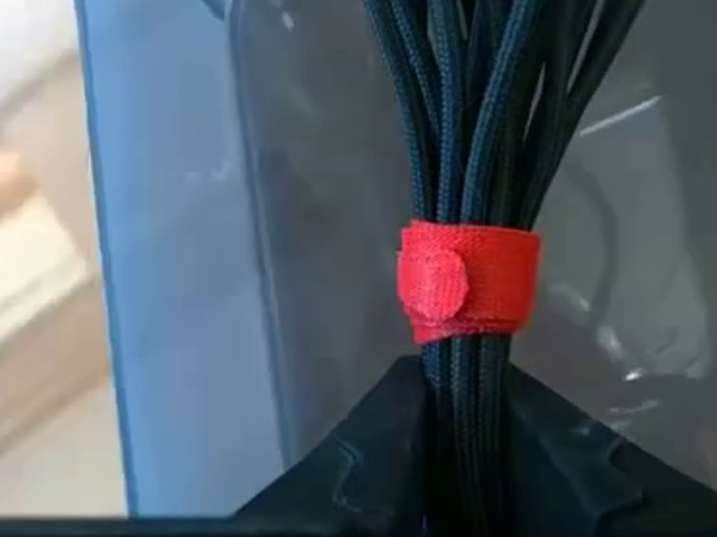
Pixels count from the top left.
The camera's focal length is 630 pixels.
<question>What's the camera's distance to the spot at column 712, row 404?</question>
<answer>0.130 m</answer>
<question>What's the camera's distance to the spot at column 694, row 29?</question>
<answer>0.138 m</answer>
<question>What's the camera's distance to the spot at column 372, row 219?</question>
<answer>0.141 m</answer>
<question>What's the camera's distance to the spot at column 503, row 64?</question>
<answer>0.086 m</answer>
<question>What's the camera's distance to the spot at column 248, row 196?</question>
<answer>0.146 m</answer>
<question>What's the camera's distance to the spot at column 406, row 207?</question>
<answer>0.140 m</answer>
